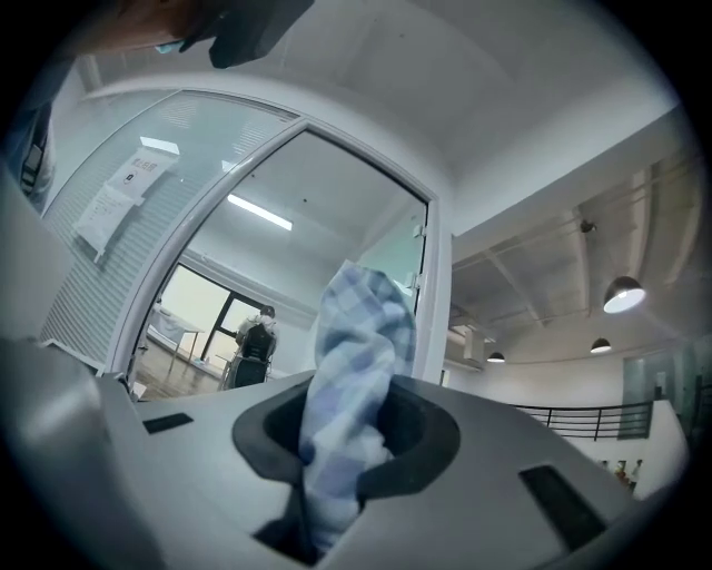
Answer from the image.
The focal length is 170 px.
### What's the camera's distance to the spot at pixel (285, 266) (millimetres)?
Approx. 2935 mm.

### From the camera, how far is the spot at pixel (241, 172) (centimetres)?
Approx. 47.0 cm.

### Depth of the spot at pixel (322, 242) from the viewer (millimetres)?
Approx. 2935 mm.

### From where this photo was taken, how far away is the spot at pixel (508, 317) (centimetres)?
Approx. 329.8 cm.

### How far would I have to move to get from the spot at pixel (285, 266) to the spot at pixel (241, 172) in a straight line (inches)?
Approx. 103.2 in.

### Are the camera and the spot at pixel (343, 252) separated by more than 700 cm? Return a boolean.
False

